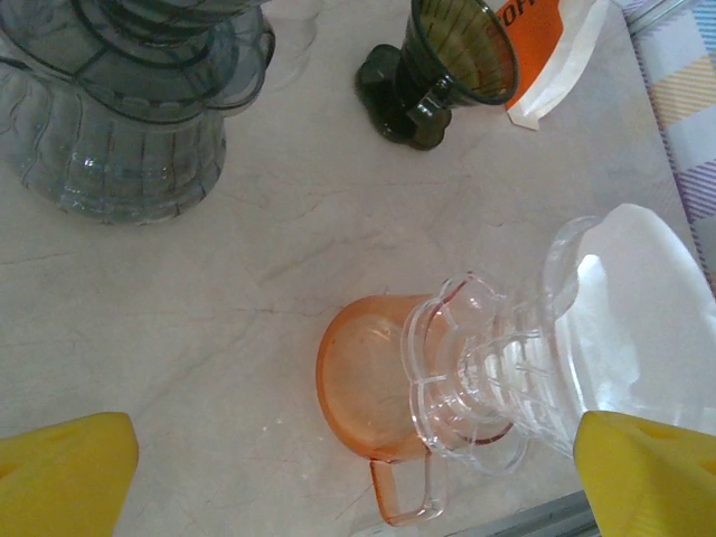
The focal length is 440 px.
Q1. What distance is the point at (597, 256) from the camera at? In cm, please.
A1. about 13.9 cm

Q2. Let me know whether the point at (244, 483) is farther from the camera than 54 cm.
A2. no

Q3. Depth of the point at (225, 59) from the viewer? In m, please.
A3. about 0.178 m

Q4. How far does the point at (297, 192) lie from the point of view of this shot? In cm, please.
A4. about 30.0 cm

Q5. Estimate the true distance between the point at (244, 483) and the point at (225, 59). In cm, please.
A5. about 20.6 cm

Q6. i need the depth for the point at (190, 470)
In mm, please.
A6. about 220 mm

